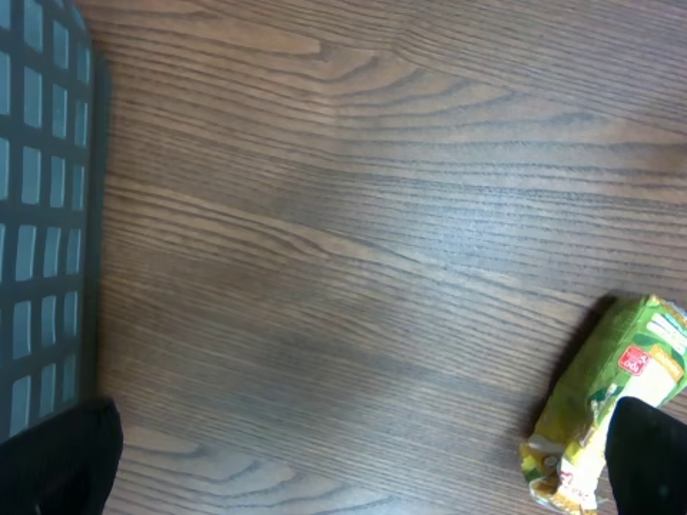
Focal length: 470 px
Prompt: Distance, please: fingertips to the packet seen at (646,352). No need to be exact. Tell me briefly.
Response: 24 centimeters from the fingertips.

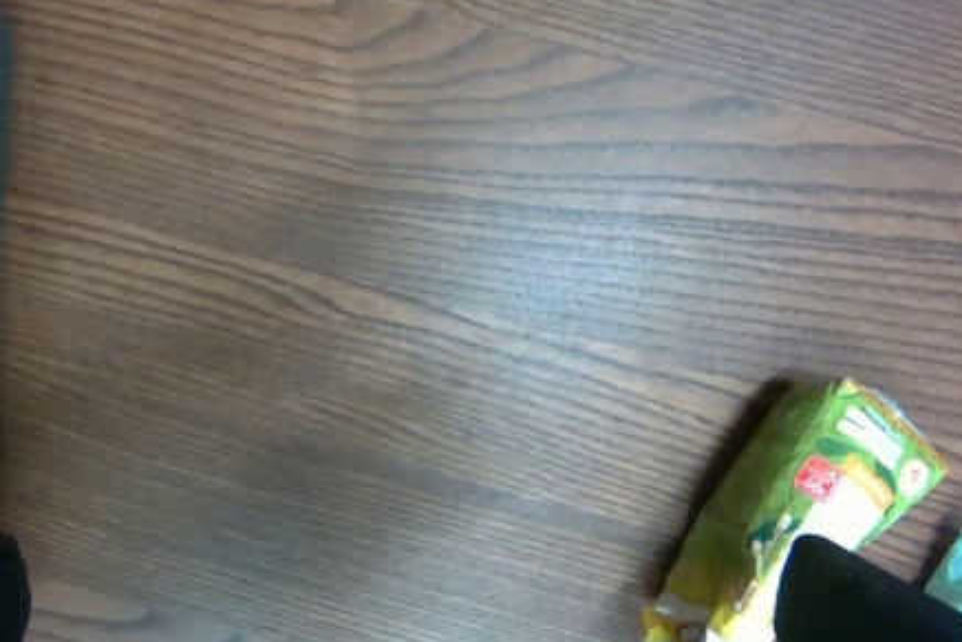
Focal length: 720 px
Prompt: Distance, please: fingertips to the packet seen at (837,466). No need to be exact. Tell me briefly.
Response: 24 centimeters from the fingertips.

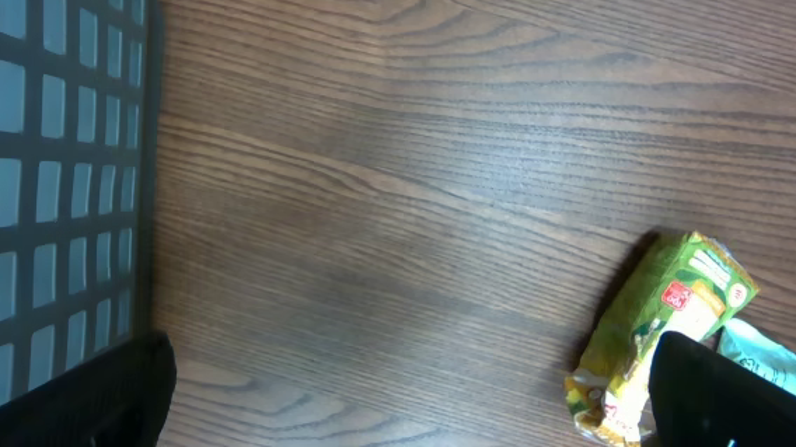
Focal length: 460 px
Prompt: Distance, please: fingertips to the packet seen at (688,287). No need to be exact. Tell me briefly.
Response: 24 centimeters from the fingertips.

